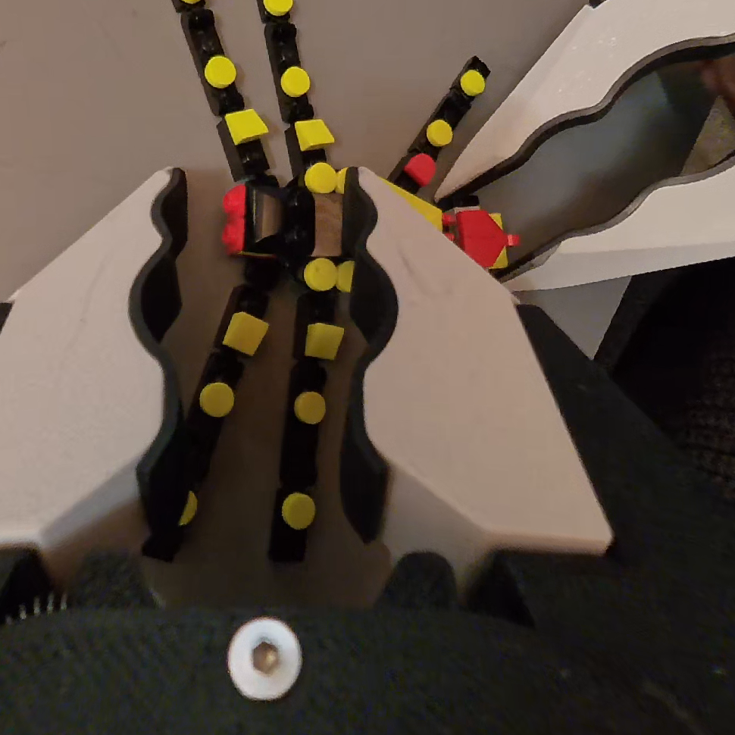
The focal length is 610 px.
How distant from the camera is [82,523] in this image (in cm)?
6.5

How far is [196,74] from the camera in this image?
145mm

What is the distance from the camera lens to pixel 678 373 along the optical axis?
21.0cm

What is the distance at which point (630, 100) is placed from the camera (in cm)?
23.8

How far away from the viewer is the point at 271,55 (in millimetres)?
155

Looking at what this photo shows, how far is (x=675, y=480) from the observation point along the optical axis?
0.261 ft

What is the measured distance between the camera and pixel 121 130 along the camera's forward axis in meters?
0.136

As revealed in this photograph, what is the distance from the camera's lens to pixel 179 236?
11.3 cm

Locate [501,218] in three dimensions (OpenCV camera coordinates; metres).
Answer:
(0.042, -0.051, 0.202)

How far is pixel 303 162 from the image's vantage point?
0.155 meters
